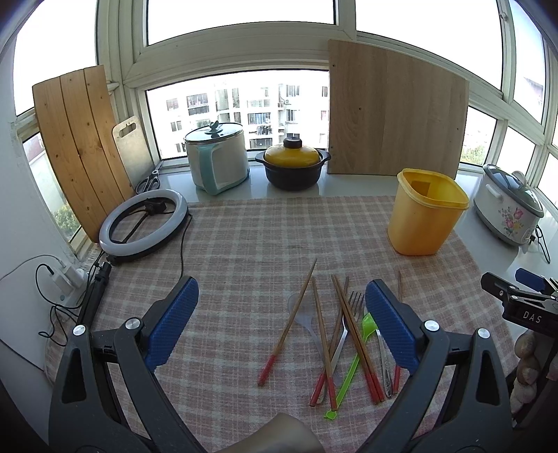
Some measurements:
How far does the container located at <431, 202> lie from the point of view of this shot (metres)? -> 0.279 m
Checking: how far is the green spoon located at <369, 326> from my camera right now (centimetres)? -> 26.8 cm
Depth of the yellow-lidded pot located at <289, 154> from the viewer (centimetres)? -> 51.9 cm
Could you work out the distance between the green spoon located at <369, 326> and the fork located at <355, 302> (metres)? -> 0.050 m
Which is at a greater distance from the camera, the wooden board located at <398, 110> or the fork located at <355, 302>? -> the wooden board
